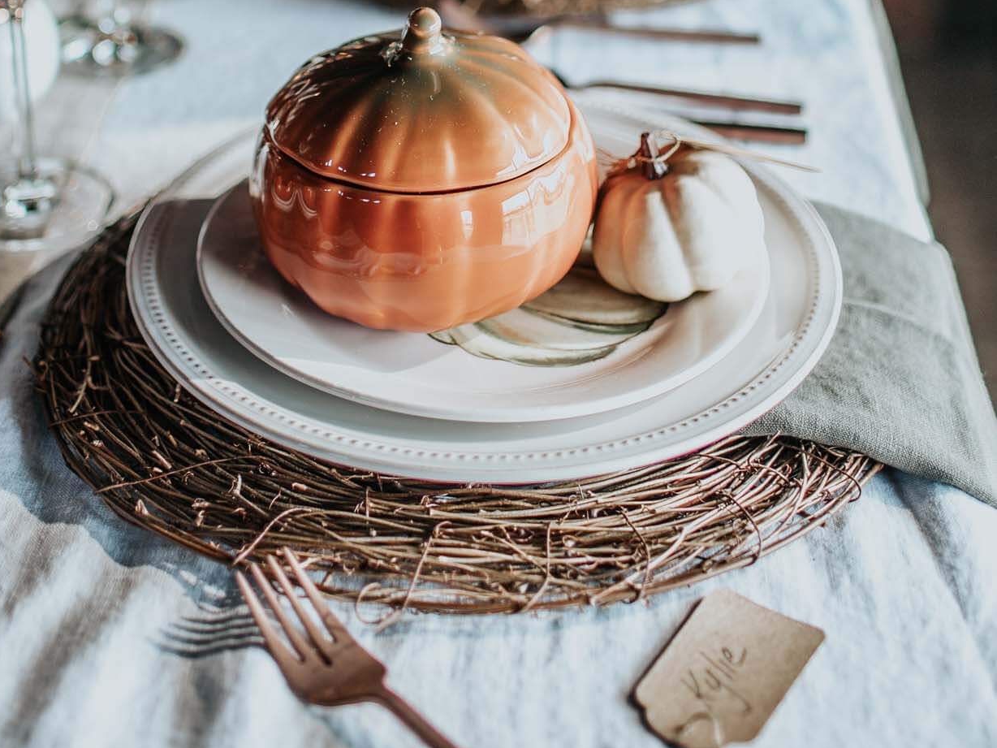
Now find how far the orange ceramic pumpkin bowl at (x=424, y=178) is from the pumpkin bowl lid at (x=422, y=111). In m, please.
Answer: 0.027 meters
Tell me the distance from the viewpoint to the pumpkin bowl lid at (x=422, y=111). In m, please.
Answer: 0.959 meters
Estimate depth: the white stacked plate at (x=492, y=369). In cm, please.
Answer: 96.5 centimeters
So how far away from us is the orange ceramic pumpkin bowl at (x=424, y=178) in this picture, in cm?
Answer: 95.1 centimeters
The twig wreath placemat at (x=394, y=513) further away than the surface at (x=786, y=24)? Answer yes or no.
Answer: No
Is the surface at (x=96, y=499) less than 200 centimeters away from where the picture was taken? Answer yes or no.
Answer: Yes
